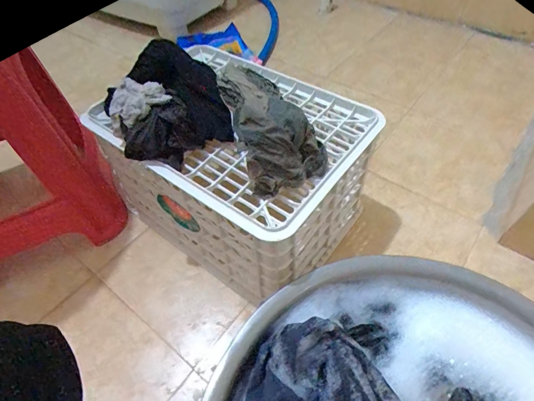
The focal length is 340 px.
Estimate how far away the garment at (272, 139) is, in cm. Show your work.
Endpoints: (229, 63), (274, 197)
True size: about 22.6 cm
Size in the image = sqrt((274 - 229)^2 + (197 - 63)^2) = 141 px
Depth = focal length * true size / size in the image = 340 * 22.6 / 141 = 54.5 cm
